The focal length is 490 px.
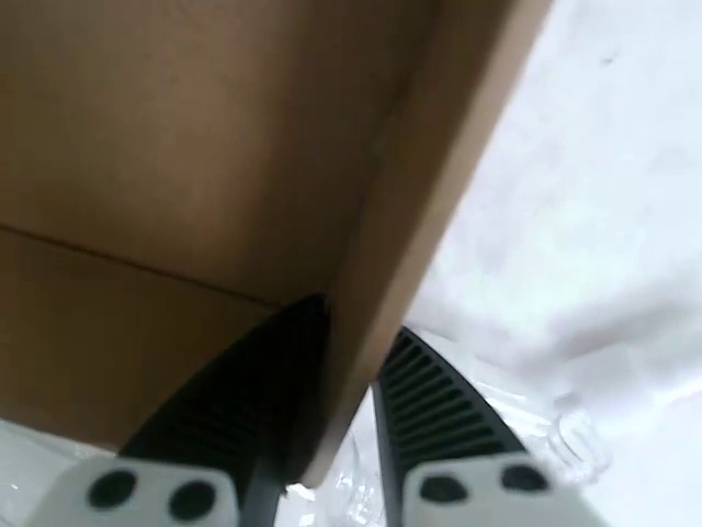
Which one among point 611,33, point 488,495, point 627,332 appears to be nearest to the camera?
point 488,495

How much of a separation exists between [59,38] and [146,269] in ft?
0.21

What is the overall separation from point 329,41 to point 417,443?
0.09m

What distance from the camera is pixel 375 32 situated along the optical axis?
106 mm

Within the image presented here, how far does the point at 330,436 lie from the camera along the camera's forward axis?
0.338ft

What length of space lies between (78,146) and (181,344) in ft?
0.19

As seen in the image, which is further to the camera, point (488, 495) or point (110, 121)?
point (110, 121)

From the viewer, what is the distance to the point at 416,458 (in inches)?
3.37

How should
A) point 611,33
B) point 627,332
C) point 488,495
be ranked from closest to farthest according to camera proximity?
point 488,495
point 611,33
point 627,332

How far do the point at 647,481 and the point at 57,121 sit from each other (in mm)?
215

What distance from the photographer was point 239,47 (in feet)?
0.36

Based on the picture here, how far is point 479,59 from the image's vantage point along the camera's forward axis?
0.227 ft

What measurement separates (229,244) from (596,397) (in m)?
0.12

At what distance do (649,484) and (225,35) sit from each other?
19.6 centimetres

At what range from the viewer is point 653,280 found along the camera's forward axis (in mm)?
134

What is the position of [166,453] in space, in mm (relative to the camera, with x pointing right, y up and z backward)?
(-32, -31, -82)

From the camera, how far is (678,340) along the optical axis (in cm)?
14.3

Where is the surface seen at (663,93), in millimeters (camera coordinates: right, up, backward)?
(67, 38, -110)

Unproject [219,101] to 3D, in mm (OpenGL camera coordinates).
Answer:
(-33, 38, -117)

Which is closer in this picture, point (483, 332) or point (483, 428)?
point (483, 428)

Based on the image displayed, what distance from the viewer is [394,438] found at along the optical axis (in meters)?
0.09

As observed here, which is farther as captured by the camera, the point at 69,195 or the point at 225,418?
the point at 69,195

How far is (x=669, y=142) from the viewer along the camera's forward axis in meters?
0.12
